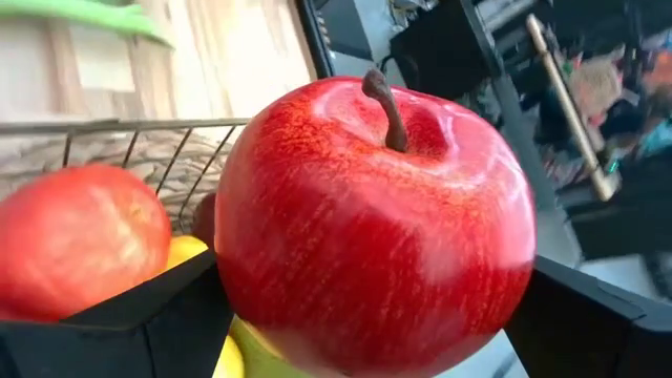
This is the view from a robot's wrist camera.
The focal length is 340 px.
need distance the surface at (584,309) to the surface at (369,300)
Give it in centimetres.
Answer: 4.4 cm
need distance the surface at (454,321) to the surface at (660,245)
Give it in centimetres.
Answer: 463.5 cm
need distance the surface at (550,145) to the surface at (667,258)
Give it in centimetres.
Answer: 214.0 cm
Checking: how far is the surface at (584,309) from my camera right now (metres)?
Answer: 0.068 m
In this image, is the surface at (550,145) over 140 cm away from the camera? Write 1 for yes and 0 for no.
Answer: 1
